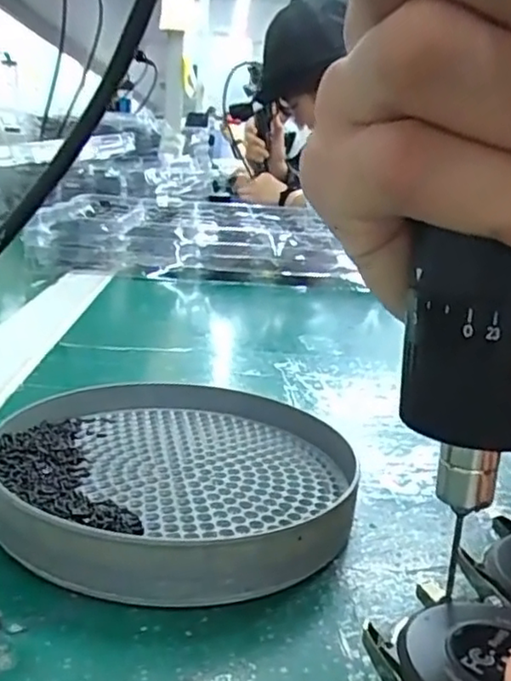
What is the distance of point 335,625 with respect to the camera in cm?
15.9

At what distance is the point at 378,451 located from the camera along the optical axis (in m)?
0.265

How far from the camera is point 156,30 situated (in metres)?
2.222

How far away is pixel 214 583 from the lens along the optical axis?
0.158m

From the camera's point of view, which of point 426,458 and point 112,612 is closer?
point 112,612

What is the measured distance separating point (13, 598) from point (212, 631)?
50 millimetres

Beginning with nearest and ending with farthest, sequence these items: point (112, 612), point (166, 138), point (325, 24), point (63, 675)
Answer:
point (63, 675), point (112, 612), point (325, 24), point (166, 138)

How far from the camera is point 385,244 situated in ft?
0.481

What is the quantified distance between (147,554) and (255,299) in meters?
0.449

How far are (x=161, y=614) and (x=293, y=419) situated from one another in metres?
0.106

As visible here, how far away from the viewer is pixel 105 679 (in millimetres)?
135

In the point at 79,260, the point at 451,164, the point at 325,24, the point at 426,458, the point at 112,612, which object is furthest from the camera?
the point at 325,24

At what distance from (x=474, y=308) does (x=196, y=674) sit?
0.096 metres

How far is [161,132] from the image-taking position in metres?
1.546

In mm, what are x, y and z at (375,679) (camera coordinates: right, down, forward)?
(26, 75, 142)

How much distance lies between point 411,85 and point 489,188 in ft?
0.069

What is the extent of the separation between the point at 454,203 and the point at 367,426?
18.5 cm

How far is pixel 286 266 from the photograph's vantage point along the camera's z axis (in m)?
0.598

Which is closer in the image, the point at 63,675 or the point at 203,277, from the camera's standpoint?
the point at 63,675

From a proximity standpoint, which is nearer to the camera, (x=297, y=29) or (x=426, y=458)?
(x=426, y=458)

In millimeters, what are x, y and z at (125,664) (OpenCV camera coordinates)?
(-28, 71, 140)

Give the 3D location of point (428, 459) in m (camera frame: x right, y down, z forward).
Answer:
(0.069, 0.048, 0.263)

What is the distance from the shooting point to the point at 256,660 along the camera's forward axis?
144mm
